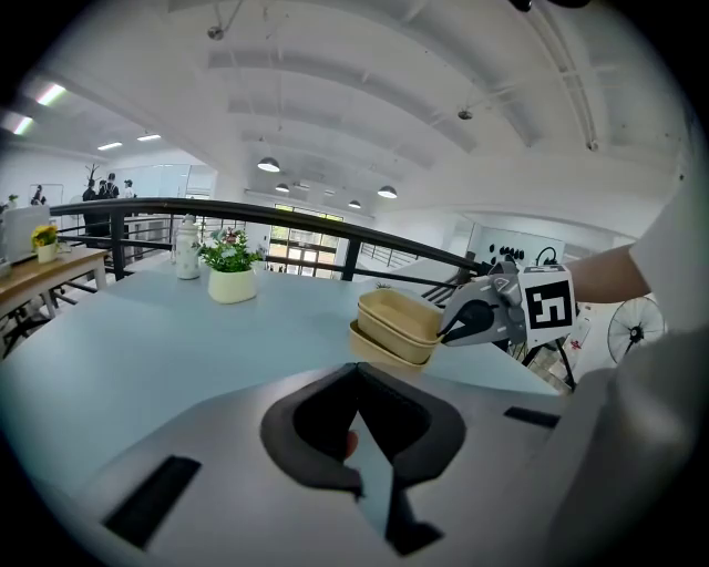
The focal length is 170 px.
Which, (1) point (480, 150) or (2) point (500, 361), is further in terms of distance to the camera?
(1) point (480, 150)

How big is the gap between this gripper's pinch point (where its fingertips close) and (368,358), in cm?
19.7

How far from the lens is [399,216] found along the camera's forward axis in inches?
219.27

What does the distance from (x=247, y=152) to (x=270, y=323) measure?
6.128 metres

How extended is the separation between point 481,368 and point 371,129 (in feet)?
14.972

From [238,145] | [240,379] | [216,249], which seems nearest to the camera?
[240,379]

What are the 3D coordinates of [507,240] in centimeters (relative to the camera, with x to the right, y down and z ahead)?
(431.0, -109.9, 367.6)

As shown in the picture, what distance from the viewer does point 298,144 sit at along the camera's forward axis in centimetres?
368.9

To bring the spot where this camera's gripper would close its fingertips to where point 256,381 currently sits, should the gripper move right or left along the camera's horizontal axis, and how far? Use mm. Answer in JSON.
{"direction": "left", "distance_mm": 148}

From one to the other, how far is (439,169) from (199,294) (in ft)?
17.442

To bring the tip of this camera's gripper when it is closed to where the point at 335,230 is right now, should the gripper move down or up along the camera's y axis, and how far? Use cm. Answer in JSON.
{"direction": "up", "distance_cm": 28.9}

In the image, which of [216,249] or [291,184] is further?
[291,184]

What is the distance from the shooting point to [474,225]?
13.886 feet

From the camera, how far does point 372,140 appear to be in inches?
133.28

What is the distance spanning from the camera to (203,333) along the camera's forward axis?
0.238 m

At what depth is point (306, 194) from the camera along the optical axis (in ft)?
18.524

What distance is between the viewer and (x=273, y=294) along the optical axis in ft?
1.556

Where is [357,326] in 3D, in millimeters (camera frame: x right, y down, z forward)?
(4, 90, 316)

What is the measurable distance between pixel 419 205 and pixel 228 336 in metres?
5.290

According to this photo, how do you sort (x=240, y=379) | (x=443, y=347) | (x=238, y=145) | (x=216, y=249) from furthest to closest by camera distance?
(x=238, y=145)
(x=443, y=347)
(x=216, y=249)
(x=240, y=379)

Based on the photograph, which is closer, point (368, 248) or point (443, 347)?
point (443, 347)

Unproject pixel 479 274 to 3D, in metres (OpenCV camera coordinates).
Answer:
(1.024, -0.047, 1.196)

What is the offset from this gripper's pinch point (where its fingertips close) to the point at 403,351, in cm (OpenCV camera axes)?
(7.1, 6.3, 14.2)

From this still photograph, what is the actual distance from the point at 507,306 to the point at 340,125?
4.640 m

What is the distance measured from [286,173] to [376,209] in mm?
3480

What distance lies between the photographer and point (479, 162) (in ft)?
9.120

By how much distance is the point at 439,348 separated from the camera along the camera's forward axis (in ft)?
1.297
